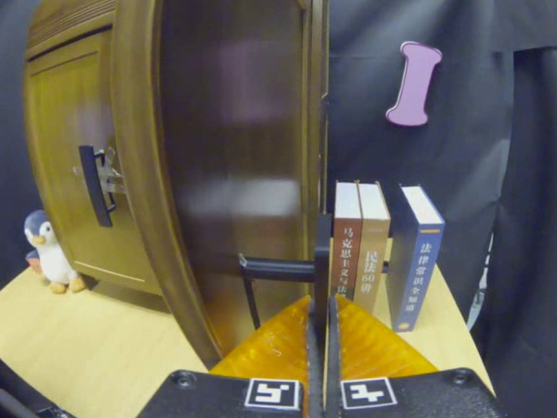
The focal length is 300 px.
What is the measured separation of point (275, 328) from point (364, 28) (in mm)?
403

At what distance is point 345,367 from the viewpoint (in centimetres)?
7.3

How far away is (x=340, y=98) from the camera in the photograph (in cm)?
35.7

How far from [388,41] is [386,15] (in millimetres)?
46

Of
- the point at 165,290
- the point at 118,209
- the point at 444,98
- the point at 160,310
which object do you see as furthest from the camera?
the point at 444,98

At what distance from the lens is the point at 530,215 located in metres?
0.290

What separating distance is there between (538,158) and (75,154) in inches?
19.22

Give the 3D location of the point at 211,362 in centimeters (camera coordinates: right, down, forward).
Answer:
(-2.5, 6.1, 8.7)

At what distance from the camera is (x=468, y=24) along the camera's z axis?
0.900ft

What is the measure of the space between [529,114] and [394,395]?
42.2 cm

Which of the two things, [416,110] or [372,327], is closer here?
[372,327]

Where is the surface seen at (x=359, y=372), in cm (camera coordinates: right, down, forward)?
(2.1, 5.5, 7.0)

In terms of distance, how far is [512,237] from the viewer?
1.065 ft

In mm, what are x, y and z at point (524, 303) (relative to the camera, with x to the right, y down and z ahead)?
(340, 166, 282)

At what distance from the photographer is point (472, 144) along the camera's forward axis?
347mm

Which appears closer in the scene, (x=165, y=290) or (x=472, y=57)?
(x=165, y=290)

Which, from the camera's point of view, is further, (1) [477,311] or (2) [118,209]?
(1) [477,311]

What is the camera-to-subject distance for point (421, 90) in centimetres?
33.2

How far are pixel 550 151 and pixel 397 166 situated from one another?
0.226 metres

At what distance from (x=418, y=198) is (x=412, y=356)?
12.6 cm

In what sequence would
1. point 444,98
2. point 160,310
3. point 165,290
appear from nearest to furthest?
point 165,290
point 160,310
point 444,98

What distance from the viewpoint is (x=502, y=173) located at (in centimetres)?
34.3

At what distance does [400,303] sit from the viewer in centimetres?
17.2
